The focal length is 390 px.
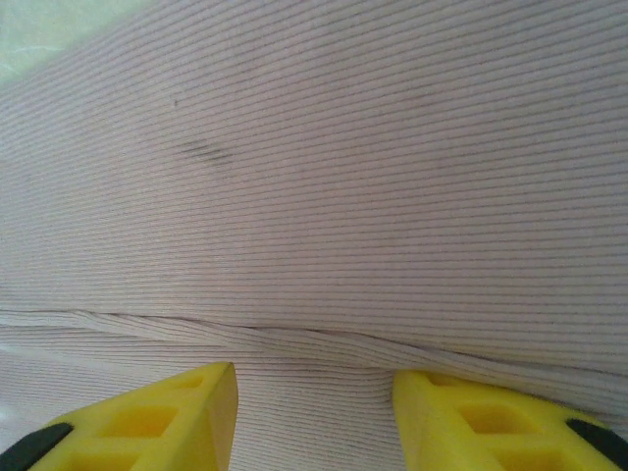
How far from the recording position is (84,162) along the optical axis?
0.118 metres

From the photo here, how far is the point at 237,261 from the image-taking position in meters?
0.104

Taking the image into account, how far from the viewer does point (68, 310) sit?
0.145m

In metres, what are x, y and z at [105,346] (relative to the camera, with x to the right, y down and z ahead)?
(-0.075, 0.041, 0.141)

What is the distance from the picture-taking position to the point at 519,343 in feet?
0.257

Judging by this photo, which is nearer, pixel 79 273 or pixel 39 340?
pixel 79 273

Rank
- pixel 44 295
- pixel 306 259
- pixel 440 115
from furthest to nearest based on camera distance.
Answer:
pixel 44 295
pixel 306 259
pixel 440 115

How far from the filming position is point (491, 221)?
0.244 ft

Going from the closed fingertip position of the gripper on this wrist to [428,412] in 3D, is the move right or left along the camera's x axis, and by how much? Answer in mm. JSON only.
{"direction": "right", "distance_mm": 20}

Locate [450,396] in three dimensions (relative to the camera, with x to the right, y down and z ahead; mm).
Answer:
(26, 30, 71)

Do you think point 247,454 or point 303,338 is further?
point 247,454

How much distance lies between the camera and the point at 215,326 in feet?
0.374

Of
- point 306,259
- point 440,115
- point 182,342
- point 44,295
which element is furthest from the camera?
point 44,295

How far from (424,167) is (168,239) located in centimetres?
7.5

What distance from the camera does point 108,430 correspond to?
0.064 m

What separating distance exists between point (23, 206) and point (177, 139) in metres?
0.080

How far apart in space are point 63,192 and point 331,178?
96 mm

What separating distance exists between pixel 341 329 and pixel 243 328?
0.030m

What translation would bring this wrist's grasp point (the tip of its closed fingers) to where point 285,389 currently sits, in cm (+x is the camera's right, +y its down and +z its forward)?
(-0.8, 0.8, 1.7)

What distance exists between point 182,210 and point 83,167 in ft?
0.130

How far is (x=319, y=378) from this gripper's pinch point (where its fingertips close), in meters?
0.011

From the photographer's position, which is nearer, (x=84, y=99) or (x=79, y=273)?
(x=84, y=99)

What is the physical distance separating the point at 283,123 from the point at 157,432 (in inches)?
2.68

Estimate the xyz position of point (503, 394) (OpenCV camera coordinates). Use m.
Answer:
(0.036, 0.030, 0.071)

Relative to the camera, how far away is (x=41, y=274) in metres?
0.145

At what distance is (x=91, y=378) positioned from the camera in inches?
5.96

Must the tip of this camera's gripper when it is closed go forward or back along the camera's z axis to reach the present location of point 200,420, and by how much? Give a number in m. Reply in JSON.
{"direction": "back", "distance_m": 0.026}
